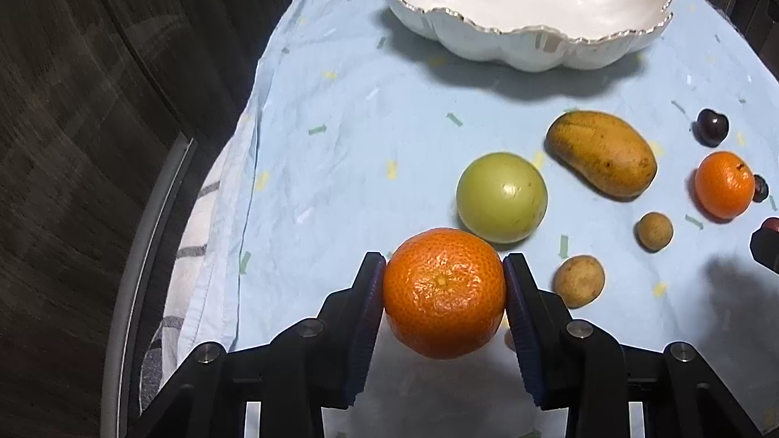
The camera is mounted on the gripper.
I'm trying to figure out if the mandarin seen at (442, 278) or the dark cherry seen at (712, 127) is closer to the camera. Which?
the mandarin
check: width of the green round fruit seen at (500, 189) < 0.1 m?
yep
